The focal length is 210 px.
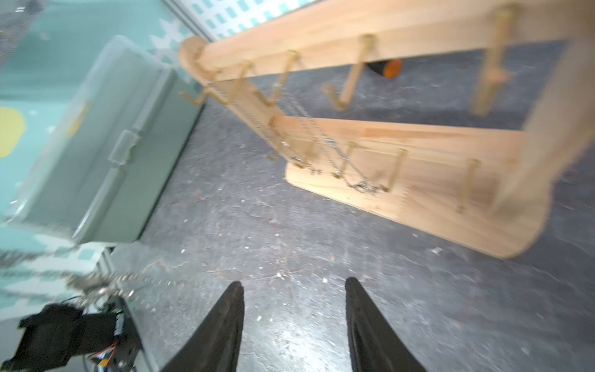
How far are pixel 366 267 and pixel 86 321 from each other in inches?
19.51

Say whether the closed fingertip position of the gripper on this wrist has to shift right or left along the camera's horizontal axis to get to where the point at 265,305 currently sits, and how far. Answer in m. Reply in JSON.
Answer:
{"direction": "left", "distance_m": 0.036}

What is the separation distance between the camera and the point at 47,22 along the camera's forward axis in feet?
1.625

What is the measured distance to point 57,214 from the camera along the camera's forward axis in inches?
16.57

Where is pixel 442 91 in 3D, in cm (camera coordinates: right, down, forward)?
(17.1, -9.4, 23.6)

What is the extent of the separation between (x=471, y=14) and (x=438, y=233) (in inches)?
6.81

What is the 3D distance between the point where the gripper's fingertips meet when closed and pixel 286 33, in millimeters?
124

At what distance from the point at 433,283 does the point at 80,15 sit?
896mm

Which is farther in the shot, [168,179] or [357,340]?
[168,179]

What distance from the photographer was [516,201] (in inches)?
5.24

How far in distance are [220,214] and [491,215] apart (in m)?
0.365

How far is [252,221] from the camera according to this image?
0.331m

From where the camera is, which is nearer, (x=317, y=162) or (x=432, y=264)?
(x=432, y=264)

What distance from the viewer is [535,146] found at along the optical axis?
0.097m

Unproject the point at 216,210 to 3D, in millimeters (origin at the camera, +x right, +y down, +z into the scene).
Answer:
(-143, 54, 392)

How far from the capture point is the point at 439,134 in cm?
13.8

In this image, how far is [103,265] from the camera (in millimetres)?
604

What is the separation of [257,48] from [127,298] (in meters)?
0.583

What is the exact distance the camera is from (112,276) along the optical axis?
1.786ft

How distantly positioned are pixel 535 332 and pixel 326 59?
0.722 feet

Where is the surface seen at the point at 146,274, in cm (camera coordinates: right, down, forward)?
(-31.7, 19.1, 45.2)

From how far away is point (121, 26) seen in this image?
597 millimetres

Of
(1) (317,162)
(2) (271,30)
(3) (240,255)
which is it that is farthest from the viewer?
(3) (240,255)

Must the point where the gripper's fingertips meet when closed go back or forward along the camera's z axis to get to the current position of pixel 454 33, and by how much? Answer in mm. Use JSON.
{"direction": "back", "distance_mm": 24}

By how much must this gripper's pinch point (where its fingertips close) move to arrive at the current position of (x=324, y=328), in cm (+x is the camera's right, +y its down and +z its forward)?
(3.3, 9.5, 12.3)

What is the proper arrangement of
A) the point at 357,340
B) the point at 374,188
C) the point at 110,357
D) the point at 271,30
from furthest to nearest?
the point at 110,357 → the point at 374,188 → the point at 271,30 → the point at 357,340
